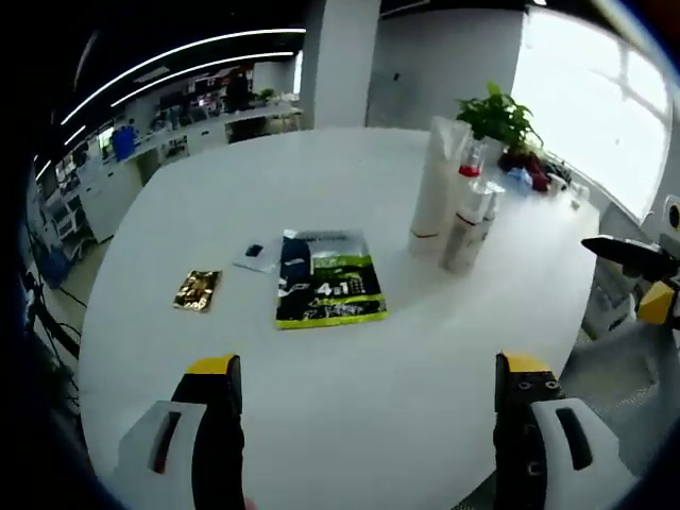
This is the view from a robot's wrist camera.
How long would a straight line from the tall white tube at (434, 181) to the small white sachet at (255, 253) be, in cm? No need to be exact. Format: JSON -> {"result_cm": 25}
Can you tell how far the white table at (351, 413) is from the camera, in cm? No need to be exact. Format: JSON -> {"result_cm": 16}
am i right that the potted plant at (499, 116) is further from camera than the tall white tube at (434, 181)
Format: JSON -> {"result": true}
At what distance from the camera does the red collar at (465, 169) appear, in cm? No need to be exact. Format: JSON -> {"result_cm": 25}
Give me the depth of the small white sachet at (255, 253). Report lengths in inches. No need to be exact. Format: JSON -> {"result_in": 11}
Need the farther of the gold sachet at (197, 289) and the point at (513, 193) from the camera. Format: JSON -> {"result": "point at (513, 193)"}
